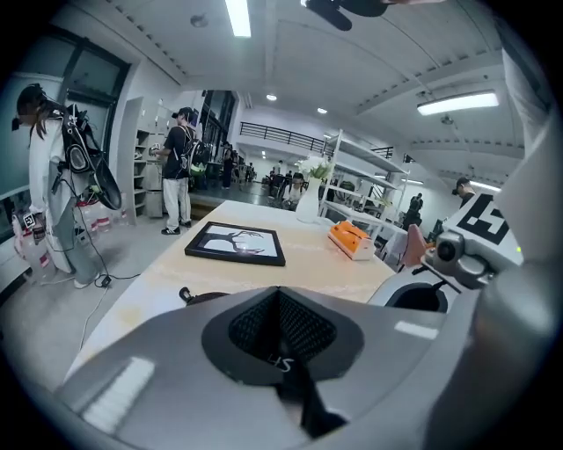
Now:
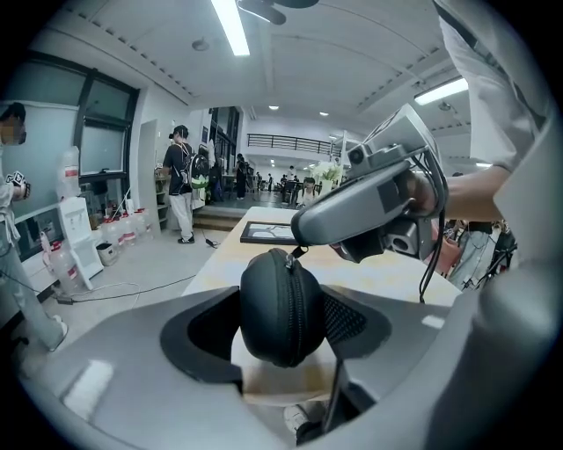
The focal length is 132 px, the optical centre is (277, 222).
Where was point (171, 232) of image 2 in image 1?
[148, 219]
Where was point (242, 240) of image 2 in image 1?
[188, 252]
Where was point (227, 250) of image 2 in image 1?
[164, 266]
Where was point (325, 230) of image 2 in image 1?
moved
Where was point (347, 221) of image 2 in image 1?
moved
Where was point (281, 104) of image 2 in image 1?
[279, 94]
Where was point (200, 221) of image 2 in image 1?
hidden
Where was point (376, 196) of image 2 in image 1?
moved
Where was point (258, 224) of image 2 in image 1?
[220, 227]
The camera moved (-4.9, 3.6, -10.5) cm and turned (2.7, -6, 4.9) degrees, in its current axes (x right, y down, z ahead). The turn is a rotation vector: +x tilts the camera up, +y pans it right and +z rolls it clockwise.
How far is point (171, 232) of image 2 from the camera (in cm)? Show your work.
Same point in image 1: (148, 219)
Lens distortion: too large to triangulate
Depth by eye ≈ 192.0 cm
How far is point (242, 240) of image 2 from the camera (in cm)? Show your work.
Same point in image 1: (188, 252)
Lens distortion: too large to triangulate
Depth by eye ≈ 34.8 cm
